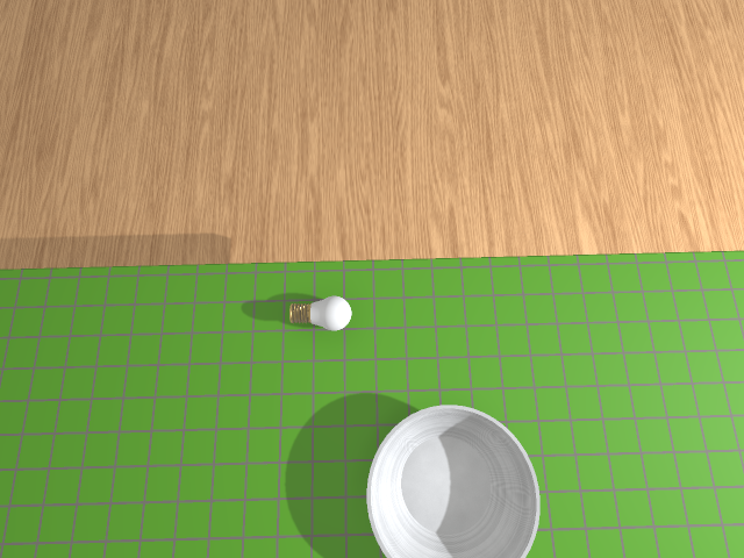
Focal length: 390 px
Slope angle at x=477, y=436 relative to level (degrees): 48
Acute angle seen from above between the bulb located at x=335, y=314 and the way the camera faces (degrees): 89
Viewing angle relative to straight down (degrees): 14
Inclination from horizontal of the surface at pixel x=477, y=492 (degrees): 0
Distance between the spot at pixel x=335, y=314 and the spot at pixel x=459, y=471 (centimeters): 24
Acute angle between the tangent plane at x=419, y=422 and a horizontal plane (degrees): 54
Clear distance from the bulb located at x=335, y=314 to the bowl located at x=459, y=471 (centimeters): 13
